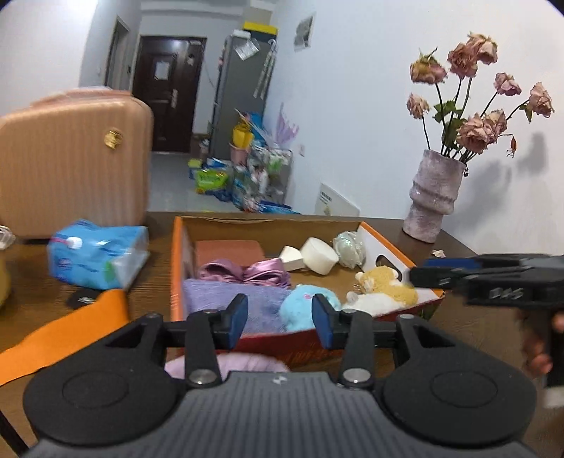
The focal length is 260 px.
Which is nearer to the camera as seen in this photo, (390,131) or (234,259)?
(234,259)

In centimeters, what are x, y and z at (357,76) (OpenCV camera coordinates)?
(41.9, -87.3, 121.3)

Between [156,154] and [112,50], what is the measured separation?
6.534ft

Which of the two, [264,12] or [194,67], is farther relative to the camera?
[194,67]

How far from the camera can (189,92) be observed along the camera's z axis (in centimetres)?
377.2

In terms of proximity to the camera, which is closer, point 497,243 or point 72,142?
point 72,142

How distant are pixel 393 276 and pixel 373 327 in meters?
0.29

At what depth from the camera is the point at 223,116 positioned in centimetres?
265.8

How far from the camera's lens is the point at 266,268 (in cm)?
32.6

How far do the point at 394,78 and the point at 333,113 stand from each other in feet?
1.79

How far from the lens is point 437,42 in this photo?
0.69 m

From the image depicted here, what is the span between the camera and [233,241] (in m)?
0.40

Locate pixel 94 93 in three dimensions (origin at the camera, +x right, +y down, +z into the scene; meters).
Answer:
(-0.315, -0.240, 0.313)

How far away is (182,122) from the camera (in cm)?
398.6

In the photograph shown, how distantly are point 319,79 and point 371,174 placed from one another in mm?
902

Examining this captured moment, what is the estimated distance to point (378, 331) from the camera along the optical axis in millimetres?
93

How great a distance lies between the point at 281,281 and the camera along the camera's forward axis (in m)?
0.32

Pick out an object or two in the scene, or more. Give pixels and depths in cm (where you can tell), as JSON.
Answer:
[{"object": "orange-rimmed cardboard box", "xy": [178, 268], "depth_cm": 26.1}, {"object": "folded lavender cloth", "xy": [229, 299]}, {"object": "brown wooden table", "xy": [469, 328], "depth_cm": 34.5}, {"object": "orange strip", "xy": [63, 335]}, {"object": "white foam cylinder", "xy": [319, 260], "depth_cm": 40.5}, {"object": "white wedge", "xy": [292, 256], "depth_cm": 40.3}]
